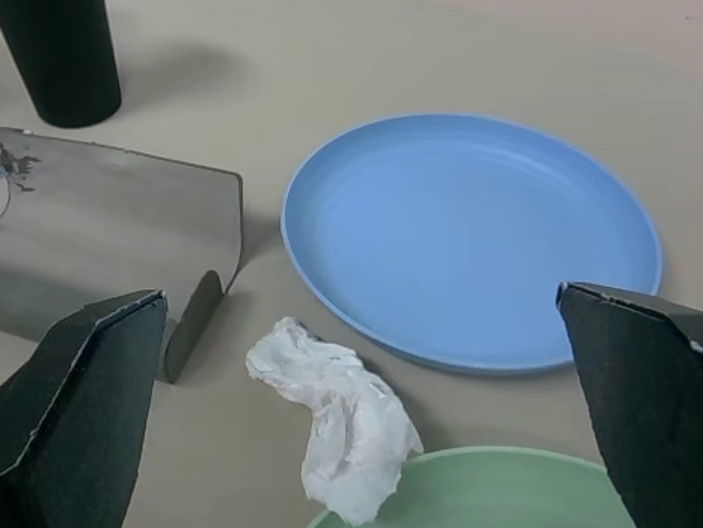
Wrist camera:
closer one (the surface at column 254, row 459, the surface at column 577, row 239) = The surface at column 254, row 459
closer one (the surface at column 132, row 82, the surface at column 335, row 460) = The surface at column 335, row 460
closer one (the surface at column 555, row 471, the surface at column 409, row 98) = The surface at column 555, row 471
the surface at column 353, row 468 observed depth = 21 cm
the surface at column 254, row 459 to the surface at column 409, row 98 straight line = 29 cm
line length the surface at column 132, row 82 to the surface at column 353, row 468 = 35 cm
